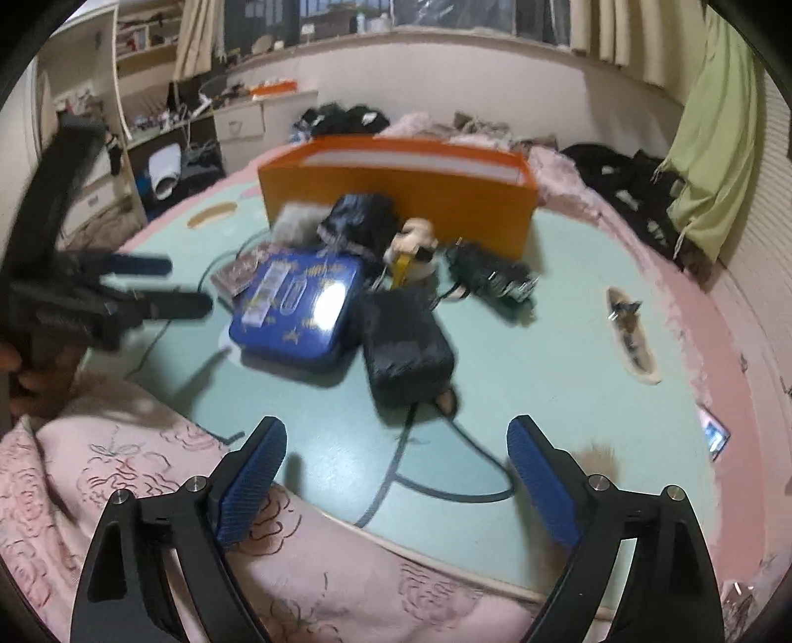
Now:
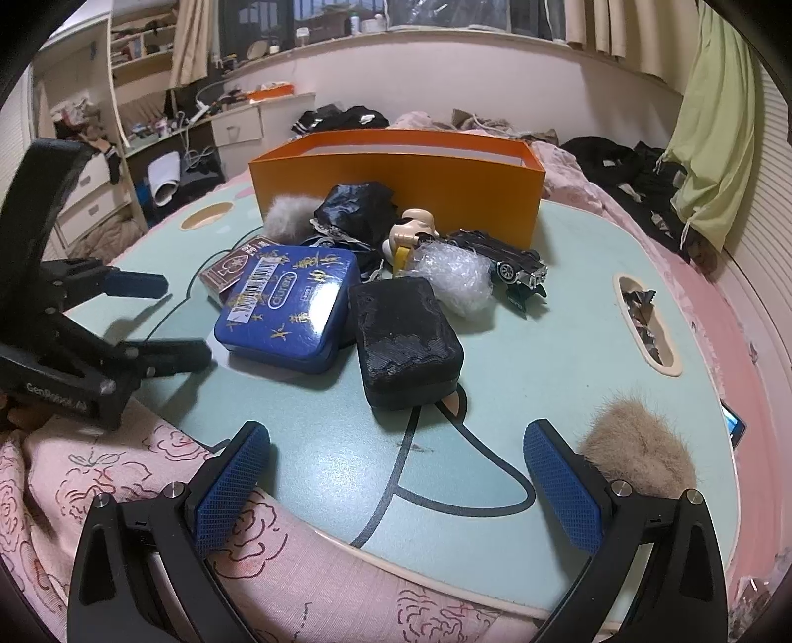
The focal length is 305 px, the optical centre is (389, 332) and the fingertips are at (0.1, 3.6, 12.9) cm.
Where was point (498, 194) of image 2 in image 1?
[496, 207]
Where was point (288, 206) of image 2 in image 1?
[297, 213]
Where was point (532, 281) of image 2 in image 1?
[521, 295]
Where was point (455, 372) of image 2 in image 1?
[449, 374]
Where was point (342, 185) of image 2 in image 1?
[348, 195]
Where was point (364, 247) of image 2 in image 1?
[367, 257]
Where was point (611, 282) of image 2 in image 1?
[599, 292]
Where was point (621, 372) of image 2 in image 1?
[603, 379]
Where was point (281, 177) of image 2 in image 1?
[289, 184]
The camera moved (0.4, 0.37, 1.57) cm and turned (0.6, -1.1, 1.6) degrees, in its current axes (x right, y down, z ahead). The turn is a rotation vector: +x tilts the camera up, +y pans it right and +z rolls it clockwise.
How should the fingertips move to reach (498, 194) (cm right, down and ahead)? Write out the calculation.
Match in image 1: (496, 207)
Lens distortion: too large to triangulate
Depth by eye ≈ 18.4 cm
Right of the camera ≈ 7.5 cm
Down from the camera ≈ -9.5 cm
Offset = (right, down, depth) − fingertips = (7.5, -9.5, 18.4) − (0.1, 3.6, 12.9) = (7.4, -13.1, 5.5) cm
Between the fingers? no
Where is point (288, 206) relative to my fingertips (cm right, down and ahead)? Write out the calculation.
Match in image 1: (297, 213)
Lens distortion: too large to triangulate
Depth by eye ≈ 21.1 cm
Right of the camera ≈ -7.8 cm
Down from the camera ≈ -9.8 cm
Offset = (right, down, depth) − fingertips = (-7.8, -9.8, 21.1) − (0.1, 3.6, 12.9) = (-7.9, -13.4, 8.2) cm
Between the fingers? no
